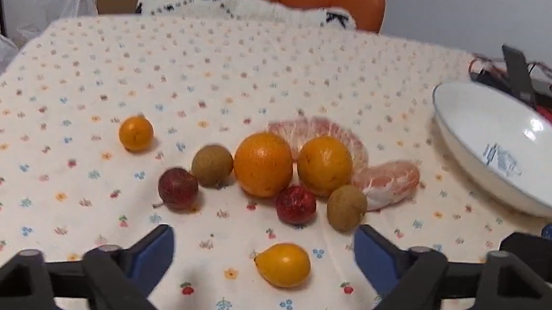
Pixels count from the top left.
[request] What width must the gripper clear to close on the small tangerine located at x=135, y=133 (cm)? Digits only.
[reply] 2.6
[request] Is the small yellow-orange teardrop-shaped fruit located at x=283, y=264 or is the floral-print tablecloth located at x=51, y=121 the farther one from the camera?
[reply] floral-print tablecloth
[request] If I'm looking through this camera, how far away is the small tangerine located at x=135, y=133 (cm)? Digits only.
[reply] 24.5
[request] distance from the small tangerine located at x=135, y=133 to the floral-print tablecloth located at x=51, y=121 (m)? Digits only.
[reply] 0.089
